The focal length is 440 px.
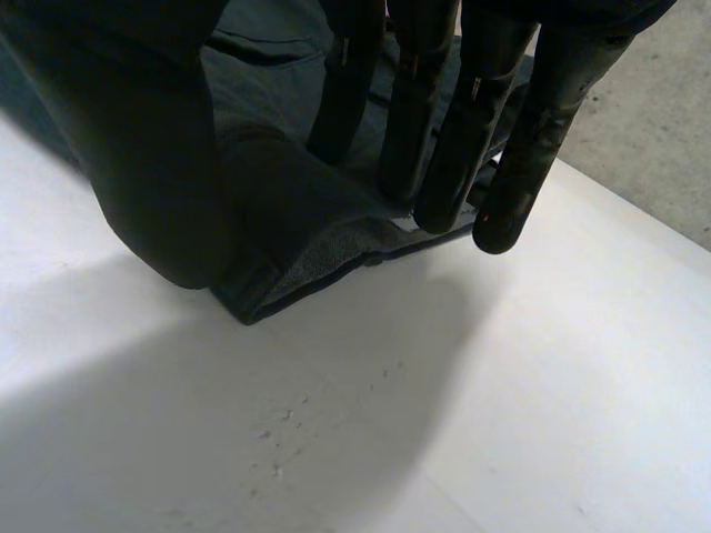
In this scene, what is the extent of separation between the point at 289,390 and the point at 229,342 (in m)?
0.02

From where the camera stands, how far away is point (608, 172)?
533mm

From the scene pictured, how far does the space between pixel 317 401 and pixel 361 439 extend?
0.01m

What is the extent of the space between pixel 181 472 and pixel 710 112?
1.981ft

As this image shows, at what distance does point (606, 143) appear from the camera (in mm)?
526

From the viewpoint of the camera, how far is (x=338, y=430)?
9.7cm

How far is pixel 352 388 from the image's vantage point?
0.11m

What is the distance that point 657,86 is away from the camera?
0.48 meters

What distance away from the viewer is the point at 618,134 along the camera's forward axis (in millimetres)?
518

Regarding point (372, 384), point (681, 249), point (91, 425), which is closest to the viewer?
point (91, 425)

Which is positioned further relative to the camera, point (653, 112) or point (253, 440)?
point (653, 112)

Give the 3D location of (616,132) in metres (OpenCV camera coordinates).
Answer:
(0.315, -0.155, 0.518)

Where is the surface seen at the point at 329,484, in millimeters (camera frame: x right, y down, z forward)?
(-4, 44, 87)

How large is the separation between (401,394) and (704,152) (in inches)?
21.55

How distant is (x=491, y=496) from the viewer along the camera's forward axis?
101 millimetres

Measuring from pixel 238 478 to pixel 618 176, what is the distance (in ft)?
1.92

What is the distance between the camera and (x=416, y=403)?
0.369 feet

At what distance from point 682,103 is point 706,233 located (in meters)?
0.15

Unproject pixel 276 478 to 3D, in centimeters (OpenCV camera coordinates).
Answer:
(-1.4, 4.1, 8.4)

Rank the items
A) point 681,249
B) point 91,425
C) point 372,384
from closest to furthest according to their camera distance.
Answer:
1. point 91,425
2. point 372,384
3. point 681,249

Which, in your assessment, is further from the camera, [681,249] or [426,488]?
[681,249]

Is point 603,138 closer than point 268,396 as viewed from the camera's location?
No

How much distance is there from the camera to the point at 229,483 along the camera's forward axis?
80mm
